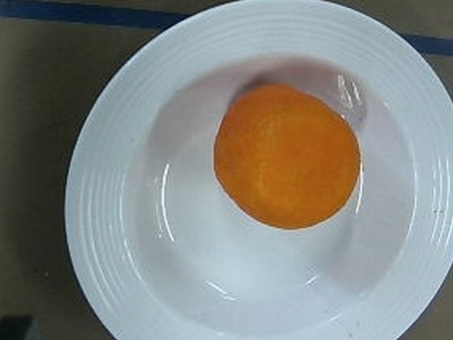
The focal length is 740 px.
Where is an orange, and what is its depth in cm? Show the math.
Position in the image: (286, 150)
Edge pixels: (220, 125), (351, 190)
Apparent span = √((351 - 220)² + (190 - 125)²) = 146 px
Physical span ≈ 7.3 cm
Distance from the camera = focal length × physical span / apparent span = 740 × 7.3 / 146 = 37.0 cm
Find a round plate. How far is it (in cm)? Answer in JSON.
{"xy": [232, 304], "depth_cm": 42.4}
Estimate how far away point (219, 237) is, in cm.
42.2
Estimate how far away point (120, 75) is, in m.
0.368
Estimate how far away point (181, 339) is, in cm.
40.8
